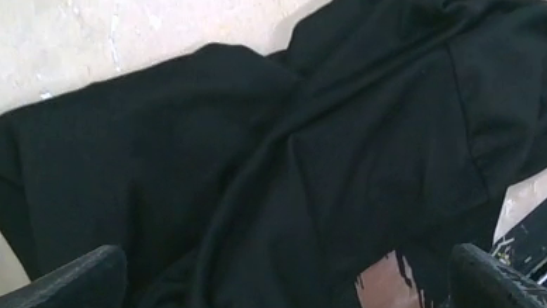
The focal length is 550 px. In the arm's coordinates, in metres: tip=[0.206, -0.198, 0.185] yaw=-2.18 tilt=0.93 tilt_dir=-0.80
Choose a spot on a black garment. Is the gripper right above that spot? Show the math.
Black garment: at (251, 180)
Going straight down, the gripper lands at: (237, 236)
Gap right in the image ≈ 0.007 m
Gap up in the image ≈ 0.027 m
Image right, in the arm's axes = (cos(yaw), sin(yaw)) = (cos(-2.18), sin(-2.18)) = (-0.572, -0.820)
Image up, in the arm's axes = (-sin(yaw), cos(yaw)) = (0.820, -0.572)
Move = gap right × image right + gap up × image up = 0.007 × (-0.572, -0.820) + 0.027 × (0.820, -0.572) = (0.018, -0.021) m
New position = tip + move = (0.206, -0.198) + (0.018, -0.021) = (0.224, -0.219) m
Length of the move = √(0.018² + (-0.021)²) = 0.028 m
Lined up (within 0.02 m)? 0.028 ≥ 0.02, so no
